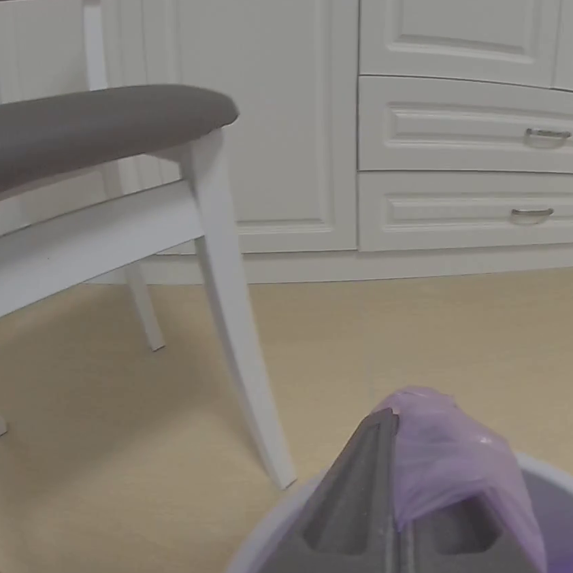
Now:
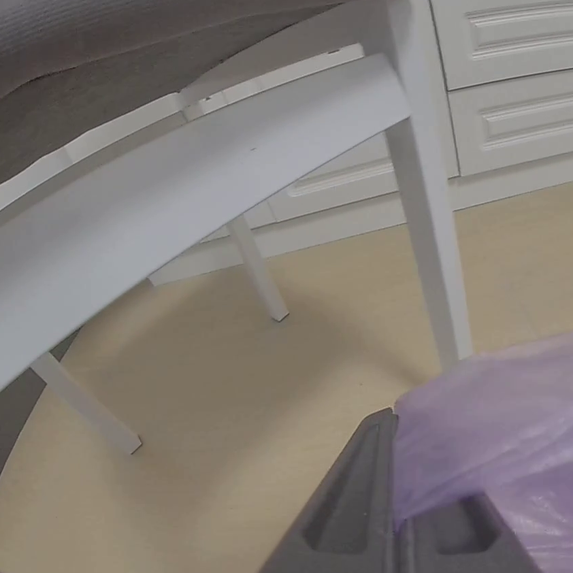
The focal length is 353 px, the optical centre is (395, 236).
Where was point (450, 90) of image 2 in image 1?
[360, 170]
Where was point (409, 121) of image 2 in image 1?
[203, 239]
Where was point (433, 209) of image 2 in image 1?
[227, 310]
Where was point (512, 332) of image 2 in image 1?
[353, 413]
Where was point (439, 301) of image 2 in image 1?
[239, 381]
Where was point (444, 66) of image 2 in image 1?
[359, 147]
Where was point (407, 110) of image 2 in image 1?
[201, 231]
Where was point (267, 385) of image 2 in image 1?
[125, 408]
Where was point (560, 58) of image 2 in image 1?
[474, 159]
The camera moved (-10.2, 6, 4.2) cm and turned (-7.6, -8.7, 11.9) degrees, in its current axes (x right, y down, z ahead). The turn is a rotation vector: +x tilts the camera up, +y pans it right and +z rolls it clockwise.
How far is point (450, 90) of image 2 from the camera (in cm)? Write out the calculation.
Match in image 1: (360, 170)
Lens distortion: too large to triangulate
Depth ≈ 62.8 cm
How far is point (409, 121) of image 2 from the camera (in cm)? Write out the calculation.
Match in image 1: (203, 239)
Lens distortion: too large to triangulate
Depth ≈ 19.6 cm
